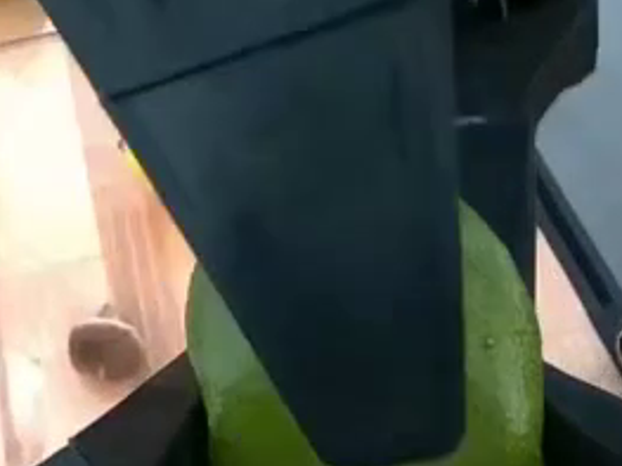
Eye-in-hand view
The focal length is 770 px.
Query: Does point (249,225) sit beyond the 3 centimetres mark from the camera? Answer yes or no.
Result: yes
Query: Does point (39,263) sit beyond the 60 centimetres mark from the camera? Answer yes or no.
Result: no
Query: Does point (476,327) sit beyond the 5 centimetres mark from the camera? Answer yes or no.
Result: yes
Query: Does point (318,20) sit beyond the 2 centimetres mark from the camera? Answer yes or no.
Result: yes
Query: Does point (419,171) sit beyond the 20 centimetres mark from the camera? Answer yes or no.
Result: no
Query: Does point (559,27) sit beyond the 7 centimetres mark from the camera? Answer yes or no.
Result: yes
